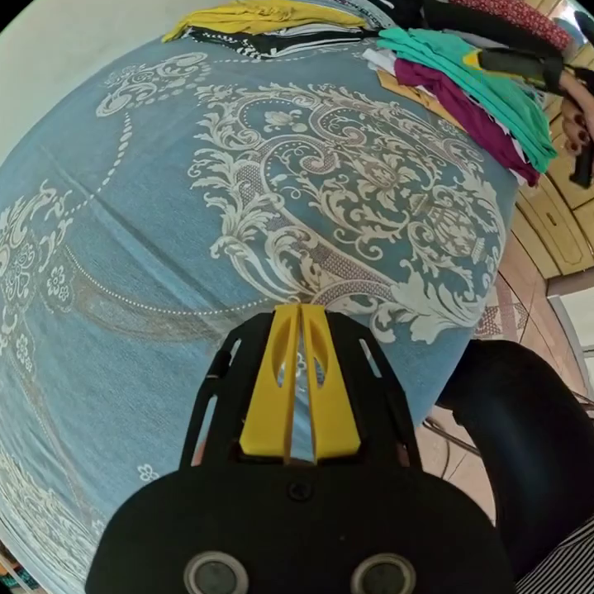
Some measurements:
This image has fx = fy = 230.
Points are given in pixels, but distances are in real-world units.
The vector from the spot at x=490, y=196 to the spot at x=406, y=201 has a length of 182 mm.
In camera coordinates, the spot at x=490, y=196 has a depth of 275 mm.
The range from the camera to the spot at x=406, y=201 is 255 mm.
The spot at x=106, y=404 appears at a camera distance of 179 mm.
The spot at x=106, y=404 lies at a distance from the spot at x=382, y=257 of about 334 mm.
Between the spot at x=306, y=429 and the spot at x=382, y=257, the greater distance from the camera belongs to the spot at x=382, y=257.
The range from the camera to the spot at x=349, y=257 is 229 mm.
